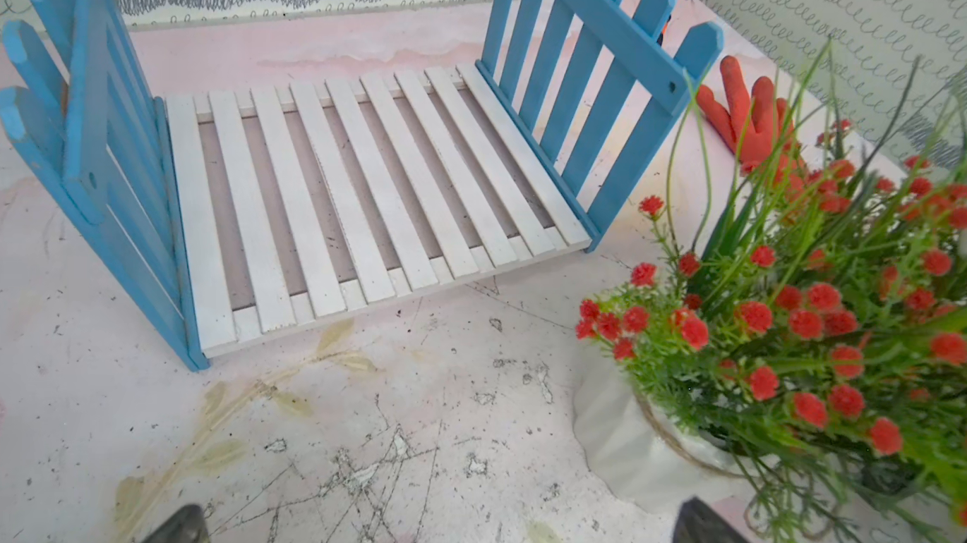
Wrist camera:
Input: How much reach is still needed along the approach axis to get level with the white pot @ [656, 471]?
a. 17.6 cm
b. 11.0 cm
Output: b
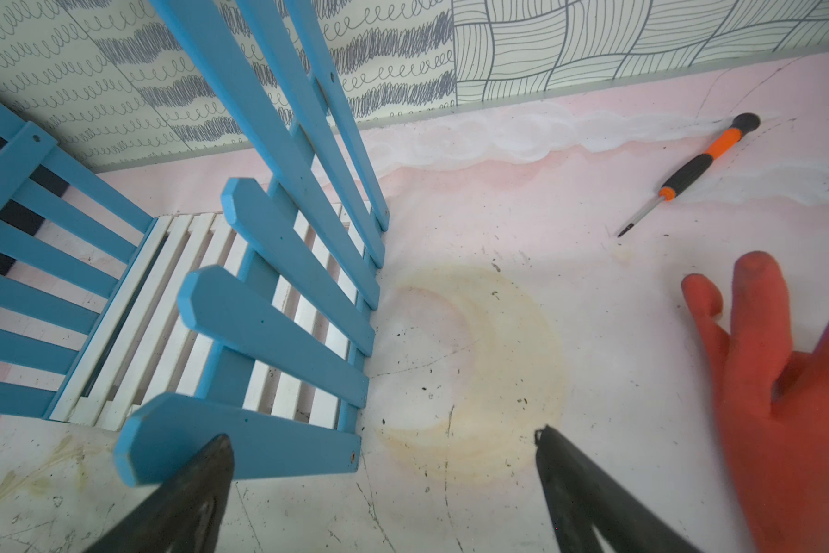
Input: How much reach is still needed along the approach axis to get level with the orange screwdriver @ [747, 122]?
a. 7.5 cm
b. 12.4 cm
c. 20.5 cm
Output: c
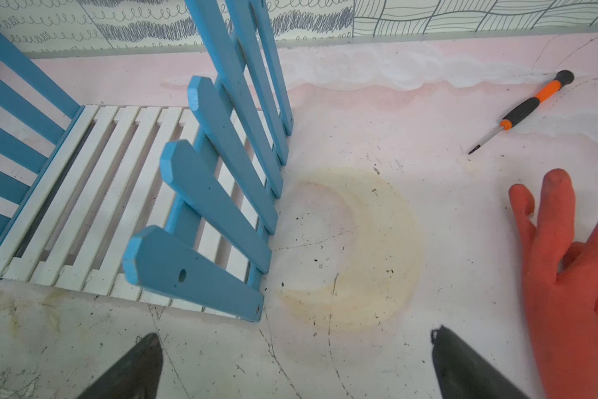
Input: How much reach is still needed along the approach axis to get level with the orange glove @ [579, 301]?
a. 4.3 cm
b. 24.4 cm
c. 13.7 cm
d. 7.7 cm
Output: d
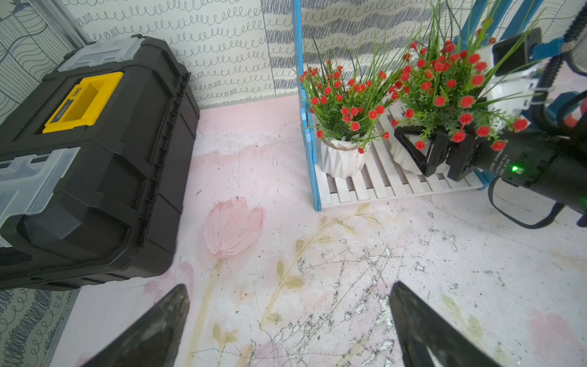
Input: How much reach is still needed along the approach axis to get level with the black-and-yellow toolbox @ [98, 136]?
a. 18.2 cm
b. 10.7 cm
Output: a
